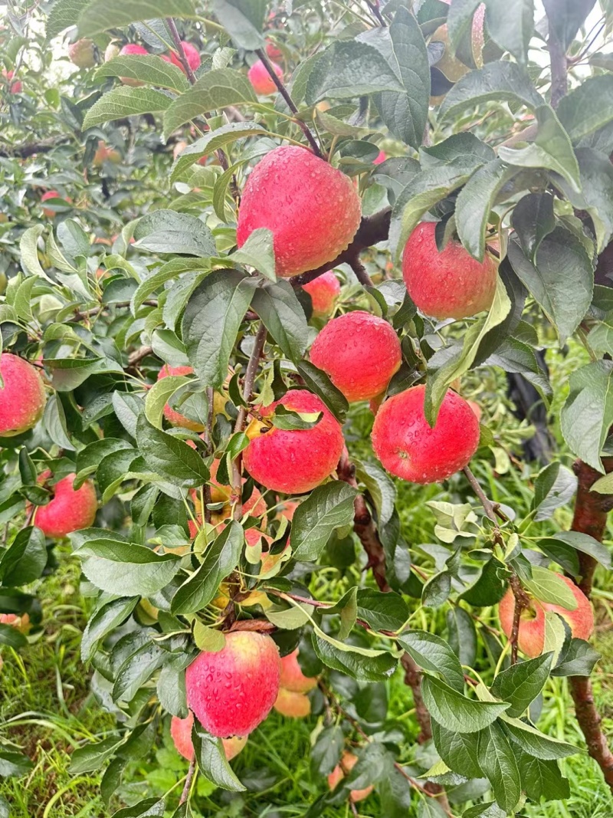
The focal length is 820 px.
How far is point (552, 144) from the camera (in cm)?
43.4
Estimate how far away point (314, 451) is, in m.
0.637
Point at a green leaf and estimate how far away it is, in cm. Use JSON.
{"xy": [464, 354], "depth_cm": 50.6}
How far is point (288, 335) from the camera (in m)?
0.546
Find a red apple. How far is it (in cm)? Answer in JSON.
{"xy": [300, 208], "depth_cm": 53.5}
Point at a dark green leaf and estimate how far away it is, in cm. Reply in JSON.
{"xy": [216, 323], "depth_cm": 52.5}
